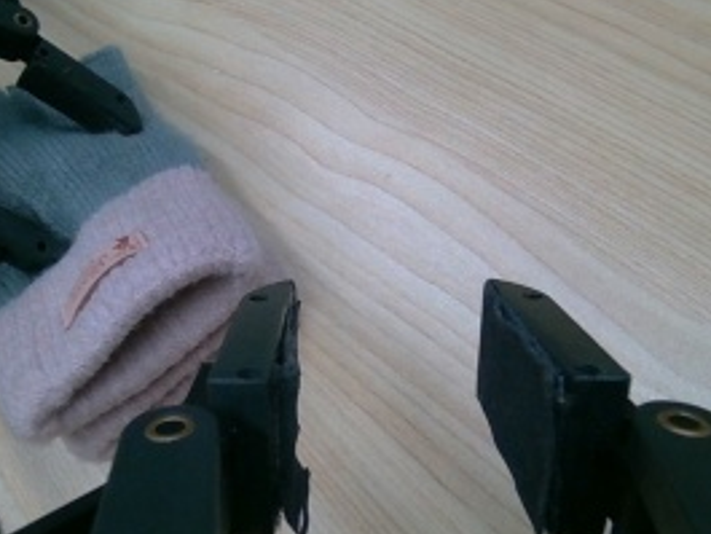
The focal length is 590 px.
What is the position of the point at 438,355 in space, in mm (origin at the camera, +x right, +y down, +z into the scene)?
(25, 26, 174)

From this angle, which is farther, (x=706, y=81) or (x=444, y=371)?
(x=706, y=81)

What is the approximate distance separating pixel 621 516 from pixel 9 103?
0.798 feet

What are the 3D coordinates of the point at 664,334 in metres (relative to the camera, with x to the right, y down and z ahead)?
(0.089, 0.019, 0.170)

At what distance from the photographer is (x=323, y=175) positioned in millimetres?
212

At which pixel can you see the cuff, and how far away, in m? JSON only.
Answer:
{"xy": [119, 320], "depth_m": 0.146}

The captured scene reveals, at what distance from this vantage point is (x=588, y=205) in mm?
193

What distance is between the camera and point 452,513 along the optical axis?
15.2cm

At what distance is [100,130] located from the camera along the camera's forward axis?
211 millimetres

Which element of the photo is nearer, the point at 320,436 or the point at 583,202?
the point at 320,436

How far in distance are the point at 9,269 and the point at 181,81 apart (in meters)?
0.106

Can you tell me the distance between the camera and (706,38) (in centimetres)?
22.2

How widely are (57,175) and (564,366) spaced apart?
188 mm

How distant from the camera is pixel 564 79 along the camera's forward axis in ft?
0.725

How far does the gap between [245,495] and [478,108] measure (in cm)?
18.1

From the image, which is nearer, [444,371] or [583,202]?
[444,371]

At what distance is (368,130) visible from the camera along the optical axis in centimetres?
22.0

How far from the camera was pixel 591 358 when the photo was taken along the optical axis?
0.074m
